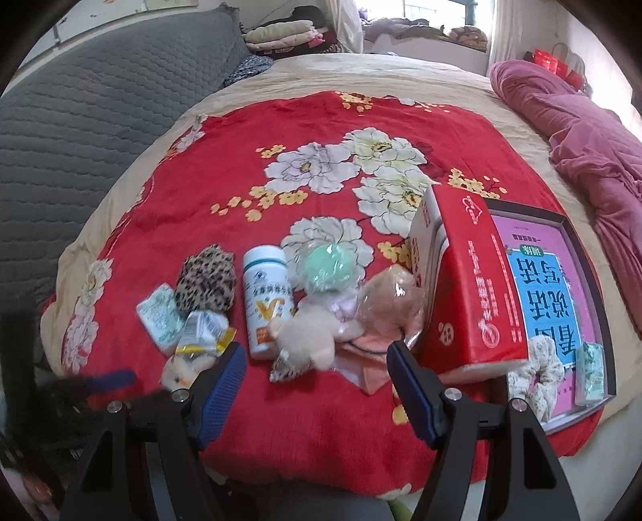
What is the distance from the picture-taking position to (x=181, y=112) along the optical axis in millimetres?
727

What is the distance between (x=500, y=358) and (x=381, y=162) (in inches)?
13.89

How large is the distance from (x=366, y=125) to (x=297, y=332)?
1.531 feet

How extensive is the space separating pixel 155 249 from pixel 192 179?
0.177 m

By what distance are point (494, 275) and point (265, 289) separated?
201mm

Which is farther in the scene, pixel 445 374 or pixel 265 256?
pixel 265 256

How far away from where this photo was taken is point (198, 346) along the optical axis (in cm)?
20.2

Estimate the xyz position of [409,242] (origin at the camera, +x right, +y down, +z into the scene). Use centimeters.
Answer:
(10.5, -4.4, 26.9)

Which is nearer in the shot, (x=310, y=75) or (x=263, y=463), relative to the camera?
(x=263, y=463)

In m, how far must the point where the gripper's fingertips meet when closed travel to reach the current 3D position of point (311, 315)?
0.068

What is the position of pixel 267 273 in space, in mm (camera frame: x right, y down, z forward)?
(-49, -7, 234)

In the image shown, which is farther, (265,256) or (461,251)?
(265,256)

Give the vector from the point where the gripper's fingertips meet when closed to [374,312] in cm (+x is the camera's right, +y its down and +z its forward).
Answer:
(4.4, -1.0, 6.6)

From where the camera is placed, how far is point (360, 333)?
0.679 ft

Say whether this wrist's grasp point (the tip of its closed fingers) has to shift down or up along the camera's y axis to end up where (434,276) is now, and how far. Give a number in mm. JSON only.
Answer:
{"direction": "up", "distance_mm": 40}

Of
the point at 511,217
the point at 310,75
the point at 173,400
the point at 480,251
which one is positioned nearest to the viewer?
the point at 173,400

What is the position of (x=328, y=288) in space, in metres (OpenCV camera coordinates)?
(0.008, 0.007, 0.209)

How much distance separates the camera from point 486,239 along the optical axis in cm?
17.9

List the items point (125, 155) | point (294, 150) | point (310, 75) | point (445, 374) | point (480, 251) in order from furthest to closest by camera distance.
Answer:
point (310, 75)
point (125, 155)
point (294, 150)
point (480, 251)
point (445, 374)

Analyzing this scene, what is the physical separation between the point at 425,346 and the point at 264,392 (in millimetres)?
149

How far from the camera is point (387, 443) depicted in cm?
16.7

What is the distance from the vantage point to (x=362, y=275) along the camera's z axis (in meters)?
0.262

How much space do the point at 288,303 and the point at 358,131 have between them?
397 mm

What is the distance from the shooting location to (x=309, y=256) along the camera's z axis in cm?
22.5

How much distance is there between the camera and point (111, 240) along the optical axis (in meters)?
0.362

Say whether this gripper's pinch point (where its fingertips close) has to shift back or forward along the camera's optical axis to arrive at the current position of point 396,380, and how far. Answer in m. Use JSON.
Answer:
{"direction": "back", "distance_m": 0.028}

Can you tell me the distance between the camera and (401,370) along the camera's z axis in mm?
97
